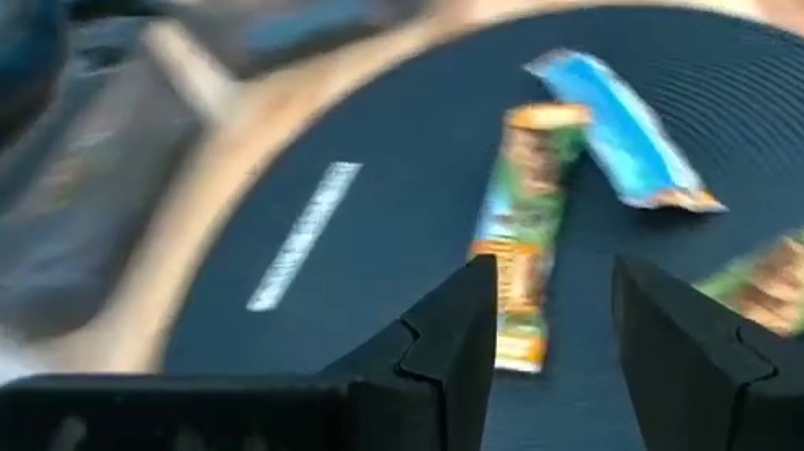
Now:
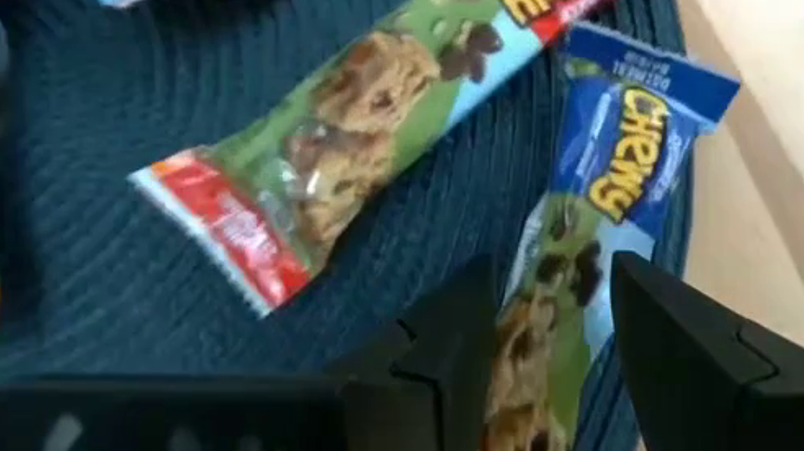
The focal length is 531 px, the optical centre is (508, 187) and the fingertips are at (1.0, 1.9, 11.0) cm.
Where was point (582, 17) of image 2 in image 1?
out of view
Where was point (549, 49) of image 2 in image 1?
out of view
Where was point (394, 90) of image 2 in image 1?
[803, 278]
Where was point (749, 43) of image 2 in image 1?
out of view
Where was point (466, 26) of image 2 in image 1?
out of view
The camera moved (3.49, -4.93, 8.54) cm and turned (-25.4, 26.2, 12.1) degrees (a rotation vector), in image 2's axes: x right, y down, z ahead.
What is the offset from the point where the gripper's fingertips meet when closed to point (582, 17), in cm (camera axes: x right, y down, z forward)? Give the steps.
Match in image 1: out of view, so can't triangulate
Depth by eye ~ 13.6 cm
Right of the camera = (x - centre x) * depth / focal length = (582 - 508) * 13.6 / 531 = 1.9 cm
Down from the camera = (y - centre y) * depth / focal length = (17 - 187) * 13.6 / 531 = -4.4 cm
Offset = (right, down, depth) - fingertips = (1.9, -4.4, 13.6) - (1.0, 1.9, 11.0) = (0.9, -6.3, 2.6) cm
Is that point where the fingertips would close? no
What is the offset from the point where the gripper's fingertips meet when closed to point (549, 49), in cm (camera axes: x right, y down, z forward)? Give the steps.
Match in image 1: out of view, so can't triangulate
Depth by eye ~ 14.1 cm
Right of the camera = (x - centre x) * depth / focal length = (549 - 508) * 14.1 / 531 = 1.1 cm
Down from the camera = (y - centre y) * depth / focal length = (49 - 187) * 14.1 / 531 = -3.7 cm
Offset = (right, down, depth) - fingertips = (1.1, -3.7, 14.1) - (1.0, 1.9, 11.0) = (0.1, -5.6, 3.1) cm
Is that point where the fingertips would close? no
